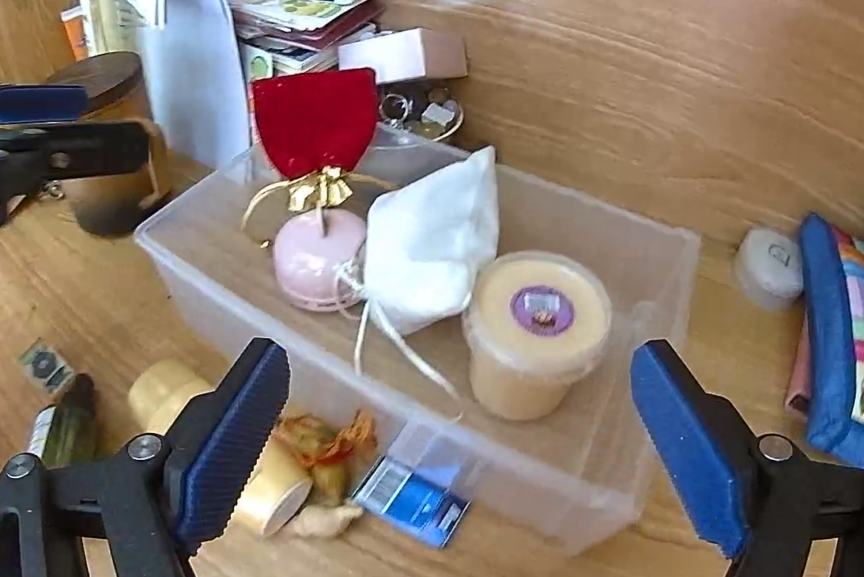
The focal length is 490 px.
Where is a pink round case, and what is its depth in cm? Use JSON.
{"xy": [315, 260], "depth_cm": 26.0}
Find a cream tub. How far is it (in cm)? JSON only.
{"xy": [535, 326], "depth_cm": 20.5}
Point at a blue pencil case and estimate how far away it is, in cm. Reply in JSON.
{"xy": [852, 341], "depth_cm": 21.0}
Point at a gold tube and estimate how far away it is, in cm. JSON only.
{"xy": [169, 392], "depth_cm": 19.6}
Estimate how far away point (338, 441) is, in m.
0.194
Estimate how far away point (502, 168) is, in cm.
27.7
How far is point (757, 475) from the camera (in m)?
0.062
